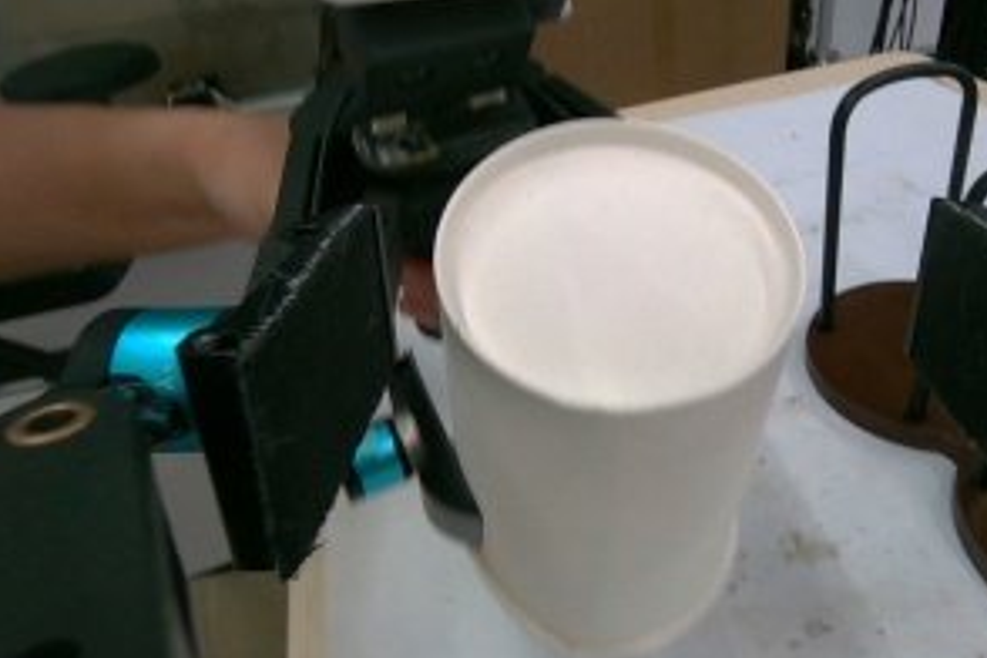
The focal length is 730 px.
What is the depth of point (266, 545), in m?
0.071
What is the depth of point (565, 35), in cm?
191.8
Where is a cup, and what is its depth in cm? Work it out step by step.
Pixel: (622, 270)
Edges: (447, 345), (761, 430)
Size in the image = sqrt((761 - 447)**2 + (430 - 345)**2) = 325 px
Physical size ~ 5.7 cm
Depth = focal length * physical size / size in the image = 730 * 5.7 / 325 = 12.8 cm
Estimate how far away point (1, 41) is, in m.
2.046
